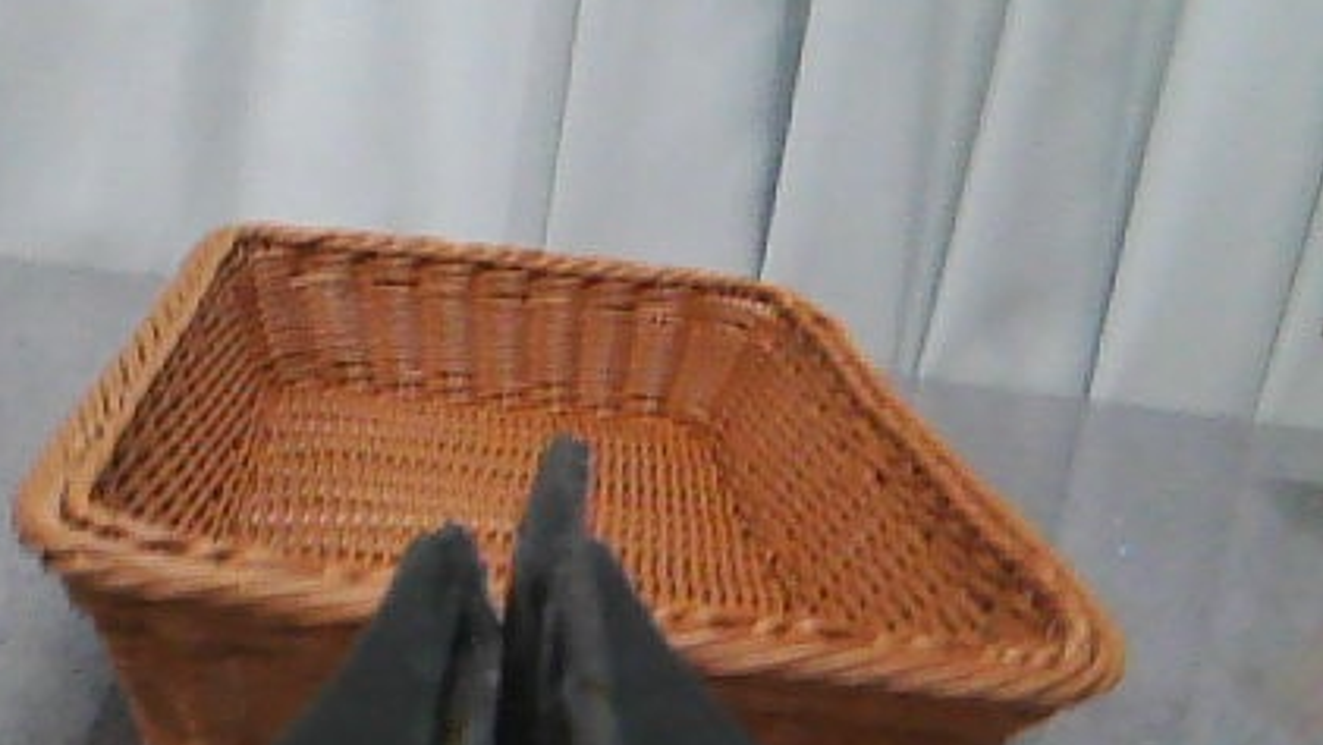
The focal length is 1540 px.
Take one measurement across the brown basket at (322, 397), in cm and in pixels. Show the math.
Physical size ≈ 24.3 cm
Edges: (17, 503), (1049, 552)
Size in the image = √((1049 − 17)² + (552 − 503)²) = 1033 px
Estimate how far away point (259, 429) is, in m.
0.544
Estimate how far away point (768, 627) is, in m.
0.314
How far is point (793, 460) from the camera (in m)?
0.524
